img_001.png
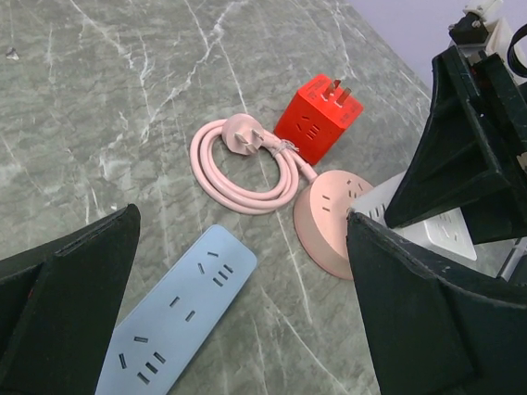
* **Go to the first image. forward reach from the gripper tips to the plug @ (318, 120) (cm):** 18.1
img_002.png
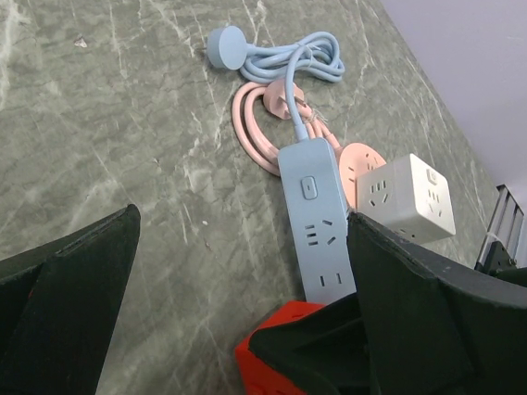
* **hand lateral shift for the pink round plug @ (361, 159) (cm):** right by 11.1
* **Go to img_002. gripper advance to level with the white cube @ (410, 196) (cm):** 9.2
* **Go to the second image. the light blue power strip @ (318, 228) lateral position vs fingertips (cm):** right by 5.2
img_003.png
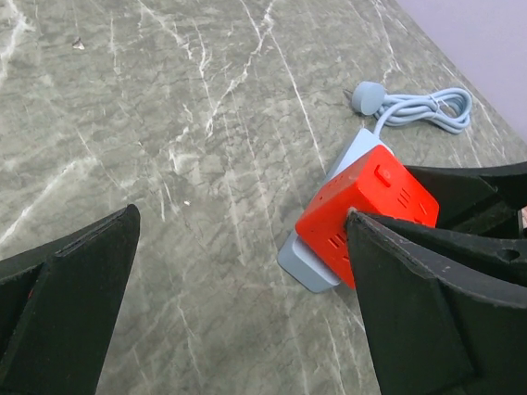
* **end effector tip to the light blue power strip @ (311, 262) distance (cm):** 11.6
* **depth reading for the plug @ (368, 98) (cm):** 39.8
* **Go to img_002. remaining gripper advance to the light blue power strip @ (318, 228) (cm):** 6.3
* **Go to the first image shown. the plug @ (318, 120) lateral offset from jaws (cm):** right by 6.3
